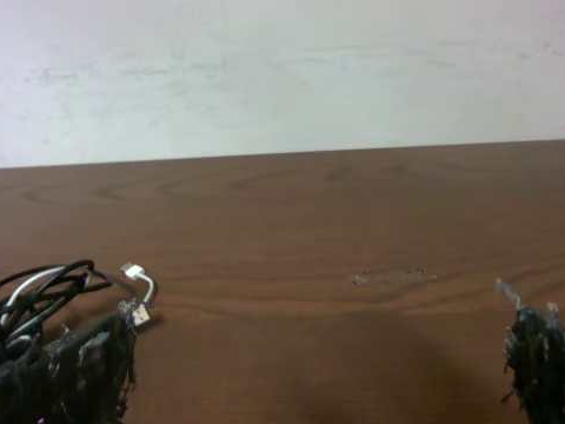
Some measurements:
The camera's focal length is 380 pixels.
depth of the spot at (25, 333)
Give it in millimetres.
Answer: About 289 millimetres.
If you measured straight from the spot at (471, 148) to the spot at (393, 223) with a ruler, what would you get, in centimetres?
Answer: About 24.8 centimetres.
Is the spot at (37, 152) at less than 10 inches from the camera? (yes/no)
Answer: No.
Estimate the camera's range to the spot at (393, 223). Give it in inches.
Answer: About 16.8 inches.
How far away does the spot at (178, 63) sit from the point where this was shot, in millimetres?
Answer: About 567 millimetres.
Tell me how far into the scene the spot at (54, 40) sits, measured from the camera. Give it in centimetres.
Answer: About 56.6 centimetres.
